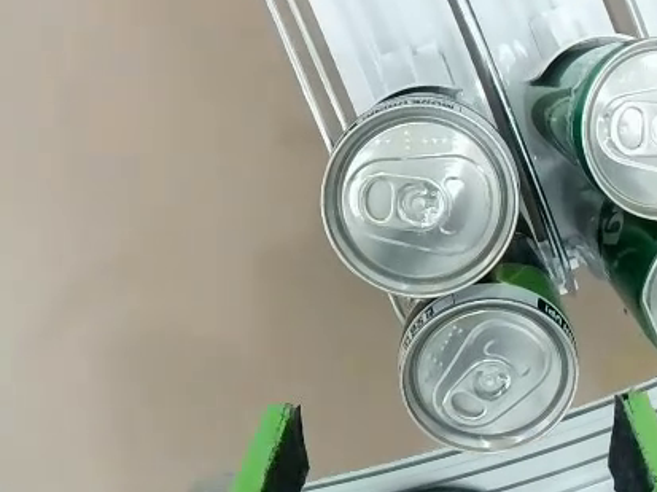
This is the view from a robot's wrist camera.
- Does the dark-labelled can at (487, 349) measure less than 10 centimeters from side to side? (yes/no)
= Yes
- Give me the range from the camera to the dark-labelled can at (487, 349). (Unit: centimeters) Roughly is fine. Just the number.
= 16
